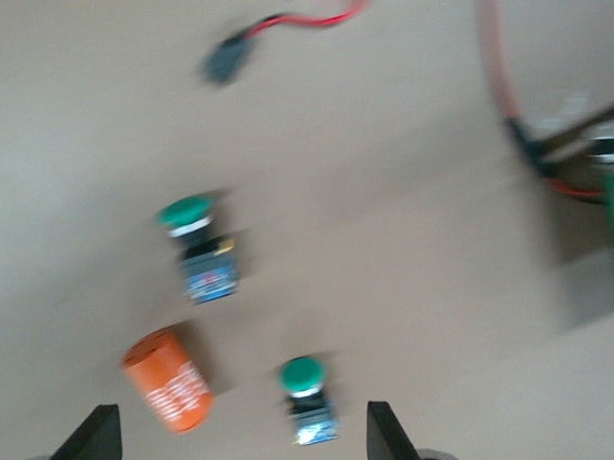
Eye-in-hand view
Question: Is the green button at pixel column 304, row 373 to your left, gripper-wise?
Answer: No

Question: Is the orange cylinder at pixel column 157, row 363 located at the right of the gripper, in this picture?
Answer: No

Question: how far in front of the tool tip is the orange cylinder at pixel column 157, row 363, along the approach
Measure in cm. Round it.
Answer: 17 cm

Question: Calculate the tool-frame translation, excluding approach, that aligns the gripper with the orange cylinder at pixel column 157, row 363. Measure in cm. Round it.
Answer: Left: 8 cm, down: 4 cm

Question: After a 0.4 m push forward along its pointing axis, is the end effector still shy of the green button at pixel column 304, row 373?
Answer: No

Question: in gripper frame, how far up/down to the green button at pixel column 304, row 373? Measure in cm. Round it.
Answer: Down: 6 cm

